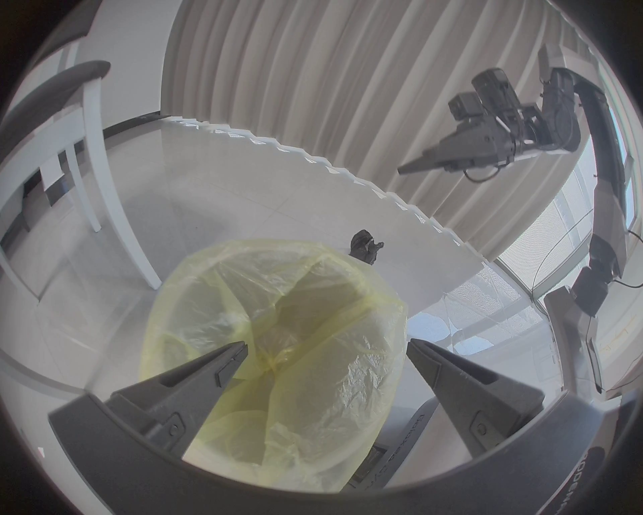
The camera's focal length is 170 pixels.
Estimate the distance from the camera to pixel x=198, y=165.
a. 674 millimeters
b. 350 millimeters
c. 182 millimeters
d. 95 millimeters
-> a
Where along the depth axis is pixel x=374, y=288, counting from the camera?
a. 115 millimeters
b. 205 millimeters
c. 366 millimeters
-> b
Report the depth value at pixel x=410, y=145.
a. 1832 millimeters
b. 3849 millimeters
c. 872 millimeters
-> c
Tell me the distance from the camera to pixel x=349, y=134.
a. 537 millimeters
b. 305 millimeters
c. 1668 millimeters
d. 946 millimeters
-> d
I'd like the distance from the camera to pixel x=271, y=123.
a. 551 millimeters
b. 1927 millimeters
c. 1030 millimeters
d. 294 millimeters
-> c
